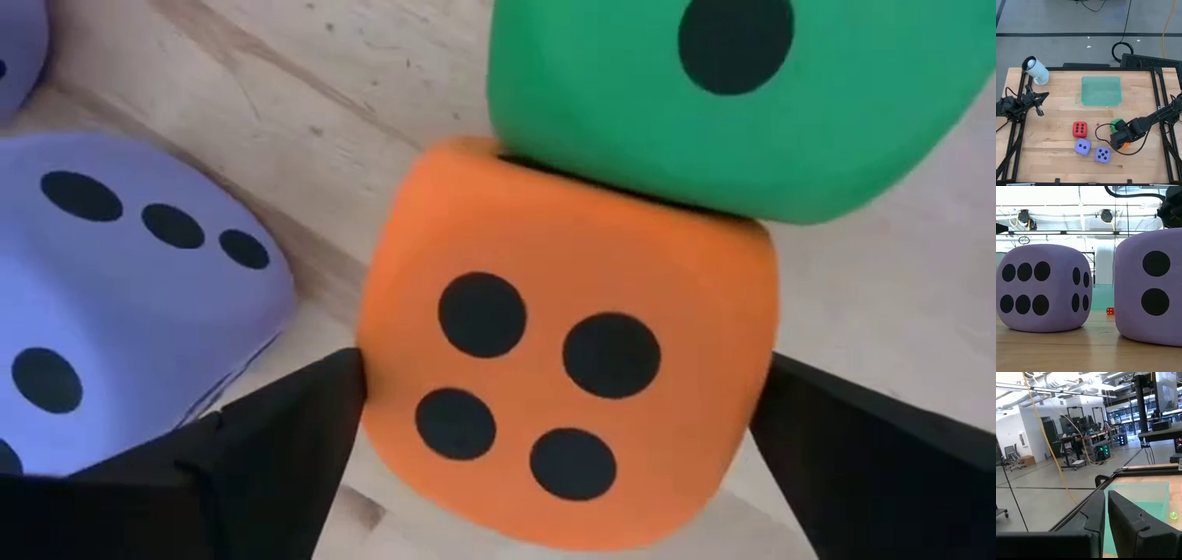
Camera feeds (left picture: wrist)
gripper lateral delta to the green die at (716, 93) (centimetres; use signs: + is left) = -2
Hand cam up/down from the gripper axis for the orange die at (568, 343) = up
